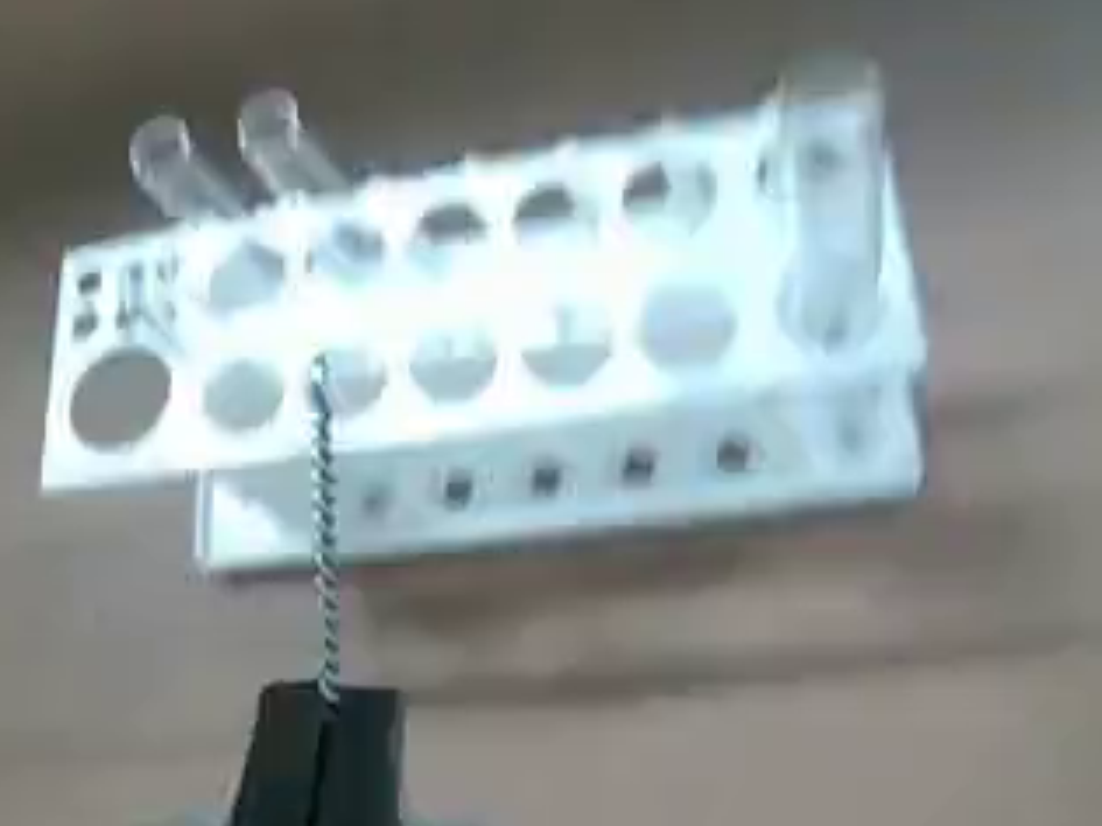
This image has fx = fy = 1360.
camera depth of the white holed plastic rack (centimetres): 32
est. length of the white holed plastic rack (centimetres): 22
